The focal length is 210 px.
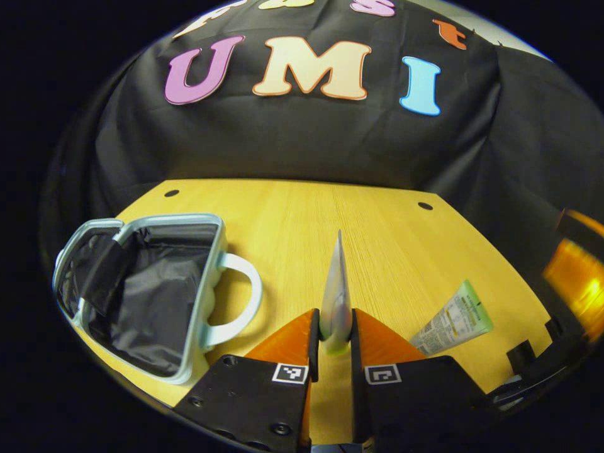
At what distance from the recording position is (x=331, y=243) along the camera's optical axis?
1.238 ft

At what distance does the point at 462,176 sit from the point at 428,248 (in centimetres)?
51.4

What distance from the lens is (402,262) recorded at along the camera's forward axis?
0.330m

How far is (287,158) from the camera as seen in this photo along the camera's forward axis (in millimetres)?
634

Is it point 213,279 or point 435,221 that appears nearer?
point 213,279

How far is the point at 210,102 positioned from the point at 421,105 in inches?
27.69

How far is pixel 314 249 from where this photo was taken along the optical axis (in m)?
0.361

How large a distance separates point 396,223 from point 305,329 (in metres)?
0.424

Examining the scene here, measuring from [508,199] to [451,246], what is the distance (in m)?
0.602

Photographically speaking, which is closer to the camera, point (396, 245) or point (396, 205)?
point (396, 245)

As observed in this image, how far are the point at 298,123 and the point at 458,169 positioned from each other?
63.6 centimetres

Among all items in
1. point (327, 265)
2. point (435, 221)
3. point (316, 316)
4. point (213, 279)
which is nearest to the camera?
point (316, 316)

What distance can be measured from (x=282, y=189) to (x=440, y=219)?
0.487 m

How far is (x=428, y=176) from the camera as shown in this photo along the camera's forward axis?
0.649m

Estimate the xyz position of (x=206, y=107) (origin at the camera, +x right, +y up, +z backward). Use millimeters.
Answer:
(-339, 439, -502)

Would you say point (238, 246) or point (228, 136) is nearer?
point (238, 246)

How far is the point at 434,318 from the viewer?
14.2 cm

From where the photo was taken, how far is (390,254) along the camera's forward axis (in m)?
0.351

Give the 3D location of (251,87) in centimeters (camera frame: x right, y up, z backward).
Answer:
(-18.2, 48.1, -46.6)

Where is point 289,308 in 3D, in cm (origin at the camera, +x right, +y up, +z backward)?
(-2.1, -12.4, -25.1)

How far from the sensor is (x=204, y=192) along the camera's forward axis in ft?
1.870

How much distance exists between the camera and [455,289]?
0.856 feet

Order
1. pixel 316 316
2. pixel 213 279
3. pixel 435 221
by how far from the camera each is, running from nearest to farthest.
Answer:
1. pixel 316 316
2. pixel 213 279
3. pixel 435 221
